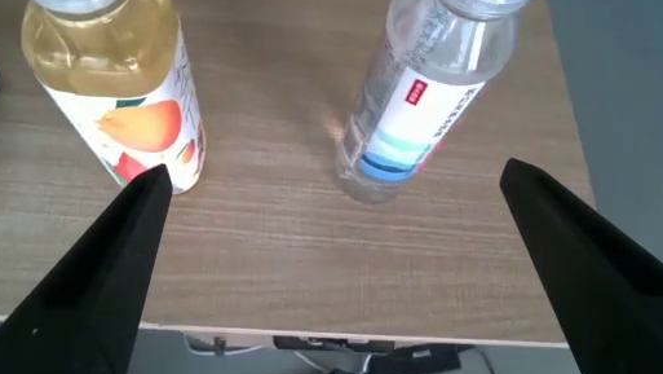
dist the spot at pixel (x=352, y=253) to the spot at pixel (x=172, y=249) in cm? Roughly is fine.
13 centimeters
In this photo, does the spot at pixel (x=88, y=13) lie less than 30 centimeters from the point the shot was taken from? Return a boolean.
True
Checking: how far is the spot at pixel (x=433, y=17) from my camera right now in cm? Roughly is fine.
16 centimeters
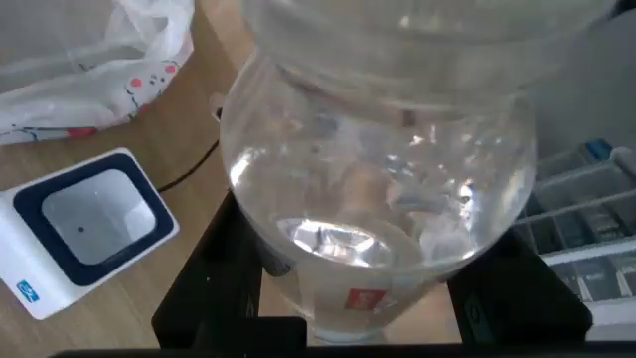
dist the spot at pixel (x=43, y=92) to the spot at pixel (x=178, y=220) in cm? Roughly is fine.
18 centimeters
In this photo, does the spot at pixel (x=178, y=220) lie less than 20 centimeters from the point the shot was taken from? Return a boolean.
False
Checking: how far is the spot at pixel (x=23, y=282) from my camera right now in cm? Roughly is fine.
24 centimeters
